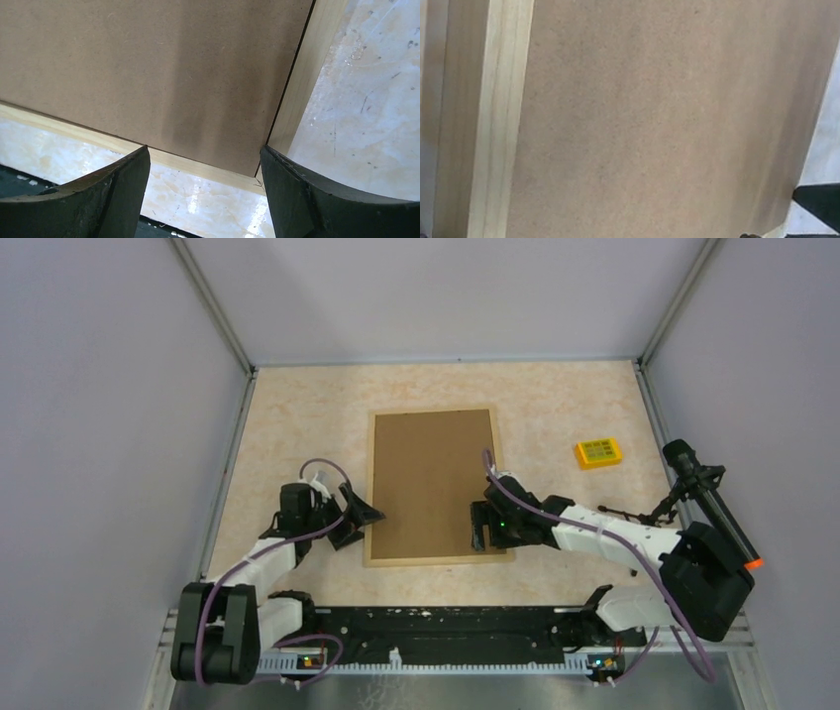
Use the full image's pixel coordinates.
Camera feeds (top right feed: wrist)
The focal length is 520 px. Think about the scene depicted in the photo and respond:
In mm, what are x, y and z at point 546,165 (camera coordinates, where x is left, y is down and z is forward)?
(27, 15, 168)

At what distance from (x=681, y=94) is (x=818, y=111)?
252 mm

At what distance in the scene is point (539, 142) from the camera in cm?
16.2

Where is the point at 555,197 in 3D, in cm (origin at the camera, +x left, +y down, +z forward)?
(2.6, 2.7, 17.6)

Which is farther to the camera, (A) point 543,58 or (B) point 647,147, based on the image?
(B) point 647,147

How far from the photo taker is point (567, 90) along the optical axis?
16.7 cm

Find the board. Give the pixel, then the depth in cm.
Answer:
[668, 109], 22.6 cm

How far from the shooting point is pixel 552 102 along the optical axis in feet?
0.533

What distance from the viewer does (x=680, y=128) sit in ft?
0.786

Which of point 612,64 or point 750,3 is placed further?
point 750,3

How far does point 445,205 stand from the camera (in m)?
0.139

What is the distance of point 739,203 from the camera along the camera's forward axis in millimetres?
338

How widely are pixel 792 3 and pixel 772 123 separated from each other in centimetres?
7.6

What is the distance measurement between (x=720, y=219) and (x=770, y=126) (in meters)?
0.073

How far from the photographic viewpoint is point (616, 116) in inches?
7.65

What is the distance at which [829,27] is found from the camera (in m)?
0.402

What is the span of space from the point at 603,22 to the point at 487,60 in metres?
0.055

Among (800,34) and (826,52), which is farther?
(826,52)
